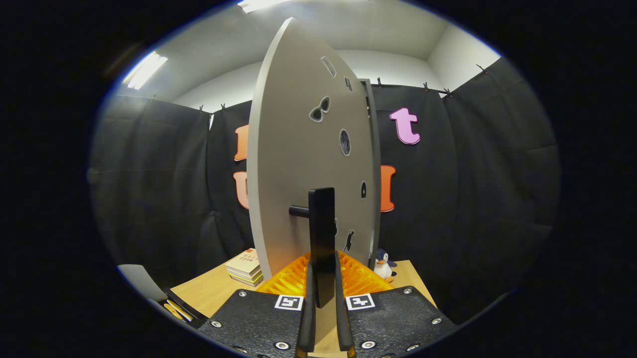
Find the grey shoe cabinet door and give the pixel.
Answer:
(293, 164)

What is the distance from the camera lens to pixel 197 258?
78.8 cm

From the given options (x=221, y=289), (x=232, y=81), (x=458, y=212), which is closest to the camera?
(x=221, y=289)

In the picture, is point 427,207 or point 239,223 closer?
point 427,207

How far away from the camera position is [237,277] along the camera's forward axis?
55.5cm

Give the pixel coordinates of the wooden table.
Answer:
[209, 293]

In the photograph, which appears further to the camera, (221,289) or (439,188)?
(439,188)

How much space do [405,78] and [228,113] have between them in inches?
61.89

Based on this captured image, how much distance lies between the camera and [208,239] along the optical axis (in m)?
0.896

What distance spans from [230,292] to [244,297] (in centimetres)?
72.0

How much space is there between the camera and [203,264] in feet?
2.656

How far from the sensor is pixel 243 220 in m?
0.963

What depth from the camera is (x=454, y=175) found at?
29.47 inches

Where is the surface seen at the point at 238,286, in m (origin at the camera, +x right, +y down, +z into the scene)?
(-0.385, 0.527, 0.530)

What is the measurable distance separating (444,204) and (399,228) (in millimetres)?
333

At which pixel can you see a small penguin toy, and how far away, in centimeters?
(383,264), 59.6 centimeters

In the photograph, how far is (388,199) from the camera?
0.847 m

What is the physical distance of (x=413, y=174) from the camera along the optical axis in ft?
2.685

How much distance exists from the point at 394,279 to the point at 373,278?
2.375 feet

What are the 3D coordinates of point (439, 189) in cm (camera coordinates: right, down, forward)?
(68.2, 2.4, 78.2)
